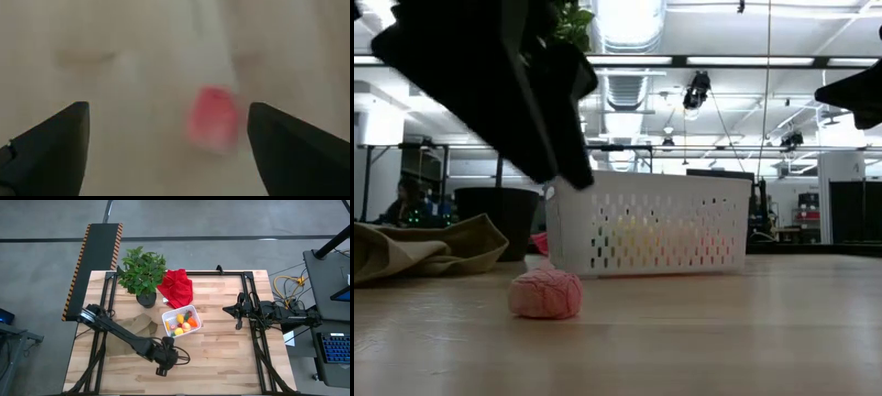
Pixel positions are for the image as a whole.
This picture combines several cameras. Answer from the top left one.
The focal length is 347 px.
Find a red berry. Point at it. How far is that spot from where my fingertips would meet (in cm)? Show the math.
Where the fingertips would meet: at (170, 116), depth ≈ 11.0 cm
Red berry: at (211, 118), depth ≈ 21.8 cm
Forward = object depth - fingertip depth = 21.8 - 11.0 = 10.8 cm
Right of the fingertips ≈ 3.6 cm
Down from the fingertips ≈ 2.0 cm
Straight-line distance = sqrt(forward^2 + right^2 + down^2) = sqrt(10.8^2 + 3.6^2 + 2.0^2) = 11.6 cm
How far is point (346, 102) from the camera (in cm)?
21.3
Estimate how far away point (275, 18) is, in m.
0.226
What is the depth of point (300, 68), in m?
0.219
